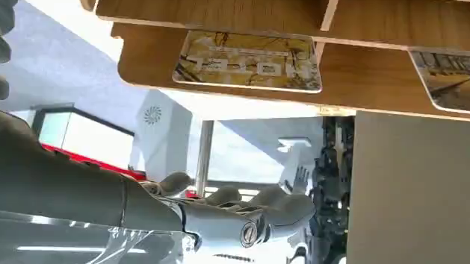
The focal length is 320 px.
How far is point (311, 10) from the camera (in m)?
0.148
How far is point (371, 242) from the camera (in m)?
0.246
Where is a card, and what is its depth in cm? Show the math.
Location: (248, 61)
Endpoints: (180, 55), (316, 65)
Size in pixels = sqrt((316 - 180)**2 + (65 - 55)**2) = 136 px
True size ~ 5.7 cm
Depth = focal length * true size / size in pixels = 320 * 5.7 / 136 = 13.4 cm
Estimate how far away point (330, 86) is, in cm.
18.1
